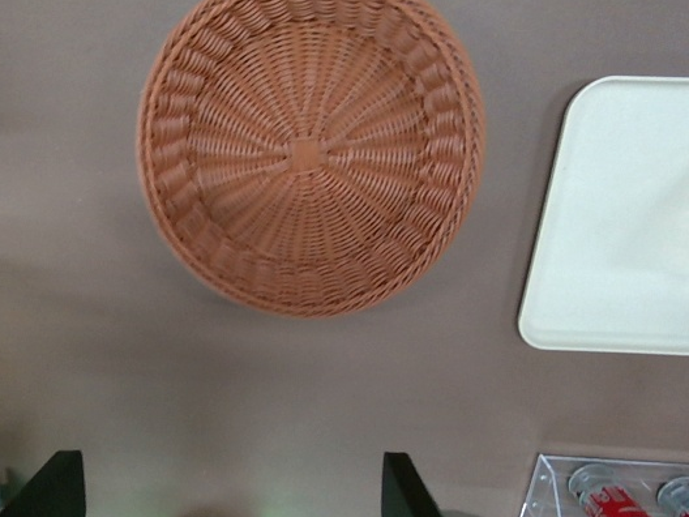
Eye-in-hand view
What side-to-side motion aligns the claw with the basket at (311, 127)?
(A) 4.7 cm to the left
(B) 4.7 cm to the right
(B) 4.7 cm to the right

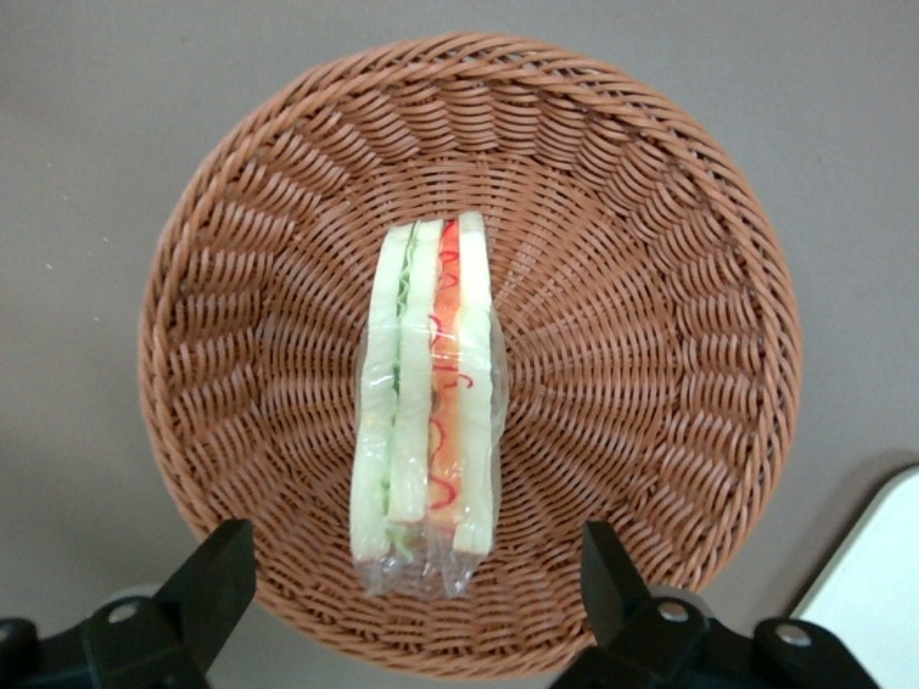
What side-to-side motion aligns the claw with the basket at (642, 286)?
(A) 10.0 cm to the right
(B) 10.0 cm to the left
(A) 10.0 cm to the right

